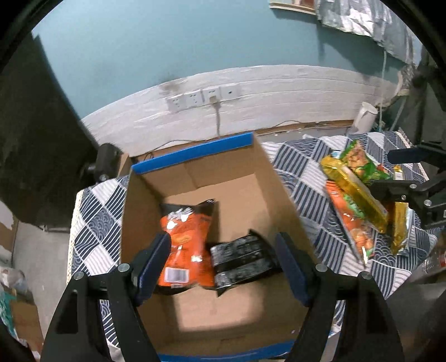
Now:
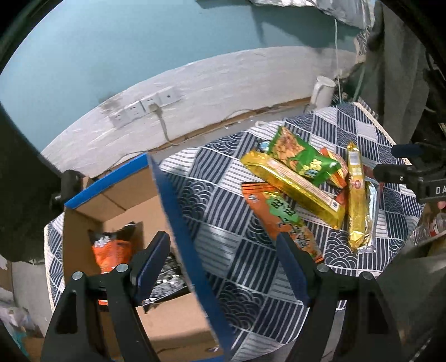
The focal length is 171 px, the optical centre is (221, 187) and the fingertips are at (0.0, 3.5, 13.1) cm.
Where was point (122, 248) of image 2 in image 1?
[205, 223]
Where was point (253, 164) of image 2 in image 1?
[330, 167]
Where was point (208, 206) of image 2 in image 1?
[292, 196]
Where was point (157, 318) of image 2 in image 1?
[226, 303]
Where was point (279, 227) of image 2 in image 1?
[353, 219]
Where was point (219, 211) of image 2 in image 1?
[302, 201]
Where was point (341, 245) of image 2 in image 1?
[385, 246]
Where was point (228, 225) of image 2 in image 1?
[311, 214]
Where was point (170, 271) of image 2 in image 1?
[257, 251]
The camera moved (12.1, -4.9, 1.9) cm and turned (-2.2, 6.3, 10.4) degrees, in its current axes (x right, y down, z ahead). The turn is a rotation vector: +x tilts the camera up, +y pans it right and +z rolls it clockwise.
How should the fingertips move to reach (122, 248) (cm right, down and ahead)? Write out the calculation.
In image 1: (205, 223)
Lens distortion: too large to triangulate
Depth ≈ 23.7 cm
Right of the camera ≈ -16.5 cm
Down from the camera ≈ 10.2 cm
From the fingertips = (right, down, depth) − fingertips = (-16.5, 10.2, 23.7) − (0.0, 3.5, 13.1) = (-16.5, 6.7, 10.6) cm
Between the fingers? no
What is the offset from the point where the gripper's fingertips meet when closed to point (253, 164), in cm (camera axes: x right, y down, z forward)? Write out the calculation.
In image 1: (330, 167)
Lens distortion: too large to triangulate
Depth ≈ 29.8 cm
Right of the camera = (x − centre x) × depth ÷ focal length = (253 − 221) × 29.8 ÷ 171 = 5.6 cm
Down from the camera = (y − centre y) × depth ÷ focal length = (164 − 187) × 29.8 ÷ 171 = -4.0 cm
From the fingertips = (right, down, depth) − fingertips = (5.6, -4.0, 29.8) − (0.0, 3.5, 13.1) = (5.6, -7.5, 16.7) cm
Between the fingers? no
